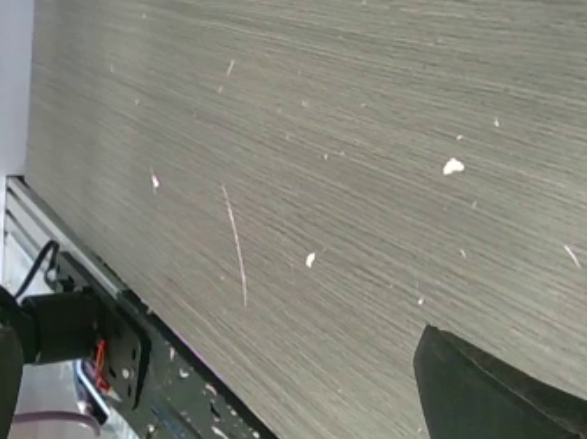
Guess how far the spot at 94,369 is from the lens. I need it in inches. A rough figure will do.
approximately 25 inches
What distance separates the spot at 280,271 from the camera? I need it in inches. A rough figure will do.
approximately 16 inches
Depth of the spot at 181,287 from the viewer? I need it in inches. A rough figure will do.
approximately 20 inches
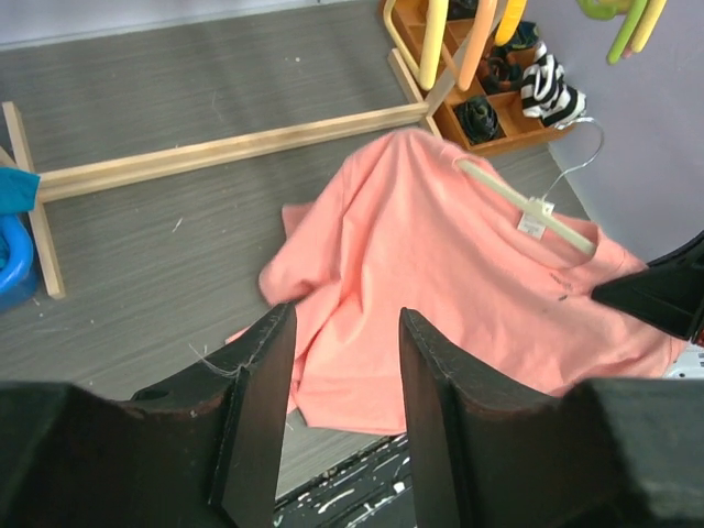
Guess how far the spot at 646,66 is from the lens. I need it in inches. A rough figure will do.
approximately 27 inches
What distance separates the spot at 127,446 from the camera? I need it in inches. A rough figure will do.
approximately 2 inches
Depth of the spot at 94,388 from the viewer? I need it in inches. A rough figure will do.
approximately 20 inches
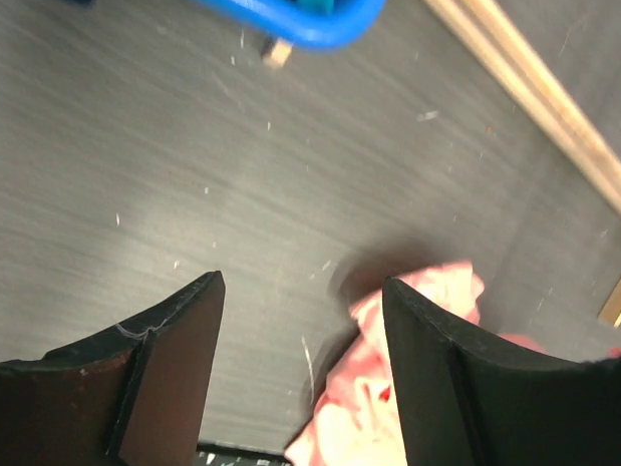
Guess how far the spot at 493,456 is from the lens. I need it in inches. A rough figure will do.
approximately 3 inches
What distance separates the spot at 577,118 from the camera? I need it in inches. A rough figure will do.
approximately 16 inches
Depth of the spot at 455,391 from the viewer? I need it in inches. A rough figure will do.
approximately 3 inches
